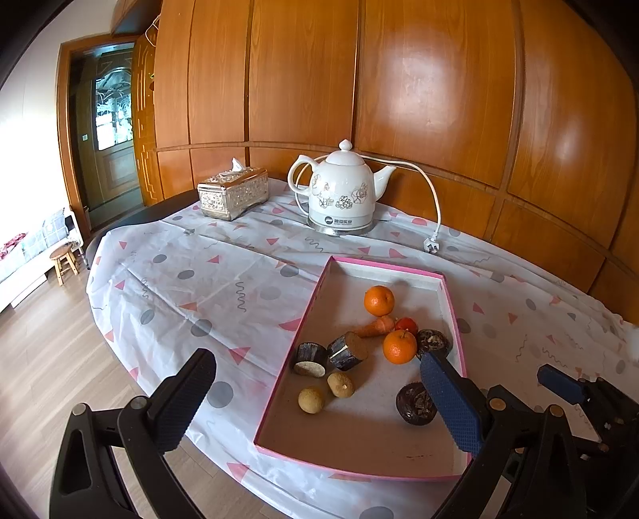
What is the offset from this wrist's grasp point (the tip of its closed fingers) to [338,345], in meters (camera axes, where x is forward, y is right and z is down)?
(0.105, 0.020, 0.032)

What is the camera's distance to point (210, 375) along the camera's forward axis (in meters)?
0.098

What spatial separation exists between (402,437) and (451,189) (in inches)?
20.41

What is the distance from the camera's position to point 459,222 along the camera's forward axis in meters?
0.511

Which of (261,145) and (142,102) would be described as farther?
(142,102)

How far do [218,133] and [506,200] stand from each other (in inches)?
36.93

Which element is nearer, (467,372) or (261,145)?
(467,372)

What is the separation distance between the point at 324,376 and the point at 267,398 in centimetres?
6.4

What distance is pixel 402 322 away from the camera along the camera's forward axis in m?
0.281

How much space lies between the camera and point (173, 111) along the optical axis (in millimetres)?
792

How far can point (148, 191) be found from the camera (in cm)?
194.6

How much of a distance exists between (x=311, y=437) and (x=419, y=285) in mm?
281

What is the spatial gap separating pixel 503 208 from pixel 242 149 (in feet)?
2.630

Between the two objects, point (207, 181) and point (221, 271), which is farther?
point (207, 181)

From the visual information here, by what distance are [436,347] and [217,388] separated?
9.60 inches

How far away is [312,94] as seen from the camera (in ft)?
1.711

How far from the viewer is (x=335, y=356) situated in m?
0.234

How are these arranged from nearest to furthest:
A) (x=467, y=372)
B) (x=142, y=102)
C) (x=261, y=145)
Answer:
(x=467, y=372) → (x=261, y=145) → (x=142, y=102)

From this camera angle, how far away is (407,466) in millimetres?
161

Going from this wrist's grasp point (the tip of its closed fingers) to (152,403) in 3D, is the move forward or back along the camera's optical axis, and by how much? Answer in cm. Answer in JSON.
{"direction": "back", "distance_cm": 6.8}

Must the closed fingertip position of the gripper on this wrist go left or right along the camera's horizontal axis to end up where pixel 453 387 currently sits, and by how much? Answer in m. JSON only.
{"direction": "right", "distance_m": 0.052}

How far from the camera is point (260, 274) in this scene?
1.292ft

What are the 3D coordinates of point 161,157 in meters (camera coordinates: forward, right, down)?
(1.006, -0.838, -0.647)

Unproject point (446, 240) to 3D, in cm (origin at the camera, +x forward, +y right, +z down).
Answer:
(51.8, 30.5, -8.8)

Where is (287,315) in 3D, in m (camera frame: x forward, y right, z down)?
(0.322, -0.039, 0.049)

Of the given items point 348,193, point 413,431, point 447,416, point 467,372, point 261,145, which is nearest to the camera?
point 447,416

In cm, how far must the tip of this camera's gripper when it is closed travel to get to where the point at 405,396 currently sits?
13.0
